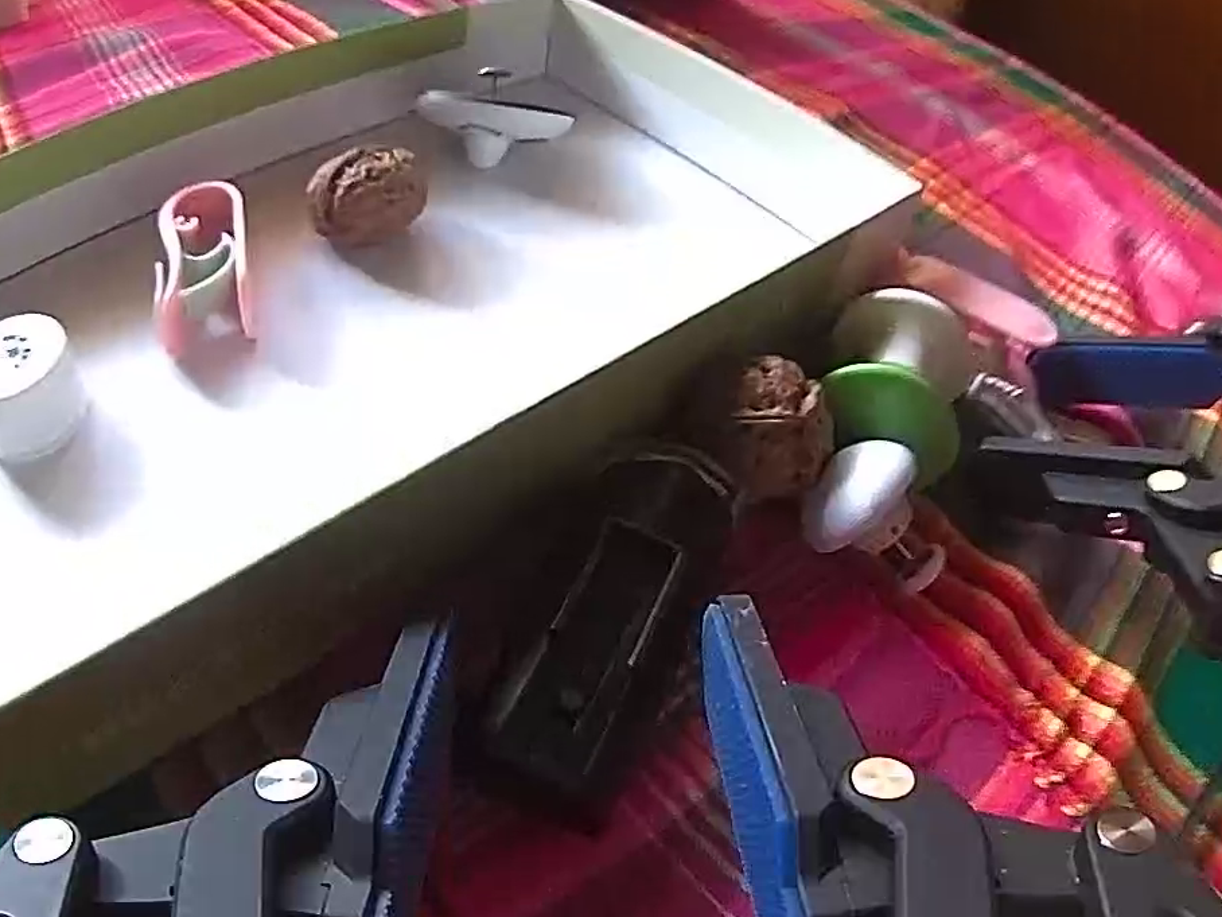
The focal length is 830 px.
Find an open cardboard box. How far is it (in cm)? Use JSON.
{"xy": [259, 616], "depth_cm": 10.9}
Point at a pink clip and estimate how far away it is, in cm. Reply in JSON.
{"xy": [205, 286], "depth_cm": 16.9}
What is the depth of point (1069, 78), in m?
0.885
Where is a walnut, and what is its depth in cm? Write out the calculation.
Location: (369, 208)
Opposite edges: (311, 218), (421, 174)
Span in the image = √((421 − 311)² + (218 − 174)²) = 118 px
True span ≈ 2.9 cm
Distance from the camera = focal length × true span / span in the image = 830 × 2.9 / 118 = 20.4 cm
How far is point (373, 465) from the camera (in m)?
0.160
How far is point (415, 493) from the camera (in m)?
0.119
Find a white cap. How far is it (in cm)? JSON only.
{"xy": [23, 387], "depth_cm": 13.7}
